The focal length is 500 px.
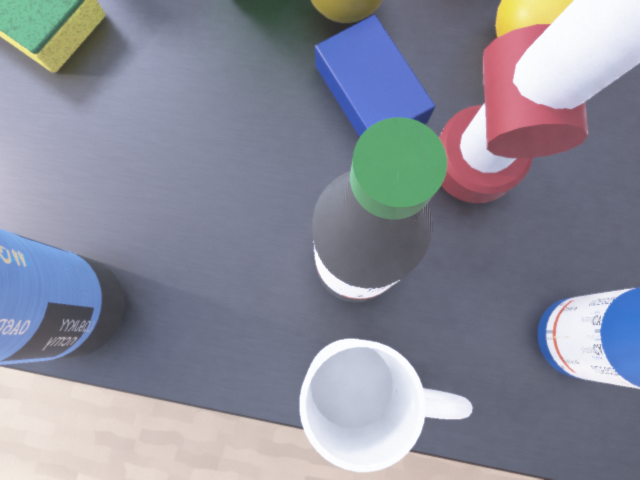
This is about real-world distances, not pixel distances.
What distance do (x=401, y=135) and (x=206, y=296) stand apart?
10.24 inches

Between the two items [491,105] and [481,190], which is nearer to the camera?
[491,105]

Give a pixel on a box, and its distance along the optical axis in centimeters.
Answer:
(371, 76), 38.2 centimeters

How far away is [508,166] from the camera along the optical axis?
1.194 feet

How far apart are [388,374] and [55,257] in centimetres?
23.5

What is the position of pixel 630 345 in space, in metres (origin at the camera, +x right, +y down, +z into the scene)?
(0.166, 0.056, 0.269)

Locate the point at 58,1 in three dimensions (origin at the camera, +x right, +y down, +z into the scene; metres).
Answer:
(-0.204, -0.186, 0.392)

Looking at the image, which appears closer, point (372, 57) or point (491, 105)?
point (491, 105)

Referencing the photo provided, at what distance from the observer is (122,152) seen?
405 millimetres

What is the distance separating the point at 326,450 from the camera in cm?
26.2

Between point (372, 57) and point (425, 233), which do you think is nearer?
point (425, 233)

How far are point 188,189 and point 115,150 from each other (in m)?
0.07

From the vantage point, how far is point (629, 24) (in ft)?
0.64

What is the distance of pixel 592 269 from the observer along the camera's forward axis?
1.263ft

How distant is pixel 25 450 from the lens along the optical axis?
0.98 metres

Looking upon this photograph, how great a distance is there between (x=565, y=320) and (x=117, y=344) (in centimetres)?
31.9

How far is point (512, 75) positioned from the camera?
0.890 ft

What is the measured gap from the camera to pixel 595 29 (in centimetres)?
20.9
